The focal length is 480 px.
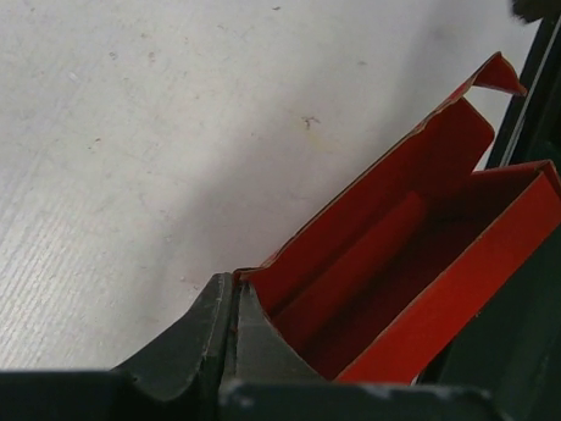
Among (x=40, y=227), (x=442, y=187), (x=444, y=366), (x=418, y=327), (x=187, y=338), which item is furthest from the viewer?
(x=444, y=366)

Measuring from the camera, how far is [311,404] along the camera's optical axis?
0.032 meters

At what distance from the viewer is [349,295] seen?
0.742 feet

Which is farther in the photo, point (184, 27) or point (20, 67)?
point (184, 27)

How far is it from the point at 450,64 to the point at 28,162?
232mm

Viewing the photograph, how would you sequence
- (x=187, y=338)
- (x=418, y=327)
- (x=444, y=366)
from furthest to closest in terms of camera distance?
(x=444, y=366), (x=418, y=327), (x=187, y=338)

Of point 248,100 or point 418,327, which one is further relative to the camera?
point 248,100

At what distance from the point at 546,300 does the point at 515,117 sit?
0.110 metres

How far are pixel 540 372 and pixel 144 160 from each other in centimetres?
25.1

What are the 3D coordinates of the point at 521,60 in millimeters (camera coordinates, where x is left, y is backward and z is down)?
(-145, -302, -90)

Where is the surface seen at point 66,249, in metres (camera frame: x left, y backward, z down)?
(0.096, -0.209, 0.017)

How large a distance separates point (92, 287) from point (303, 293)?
0.096 meters

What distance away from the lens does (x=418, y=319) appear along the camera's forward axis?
0.168 m

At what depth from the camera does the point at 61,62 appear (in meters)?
0.217

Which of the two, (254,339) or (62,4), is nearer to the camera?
(254,339)

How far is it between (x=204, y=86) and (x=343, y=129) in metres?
0.076

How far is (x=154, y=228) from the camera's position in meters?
0.222

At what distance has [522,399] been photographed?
0.275 m

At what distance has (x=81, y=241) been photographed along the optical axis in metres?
0.211

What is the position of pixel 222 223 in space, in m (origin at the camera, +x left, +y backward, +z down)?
(0.028, -0.232, 0.007)

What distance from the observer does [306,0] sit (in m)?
0.260

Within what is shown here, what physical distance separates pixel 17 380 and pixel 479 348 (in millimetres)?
279

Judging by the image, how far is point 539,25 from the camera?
310mm
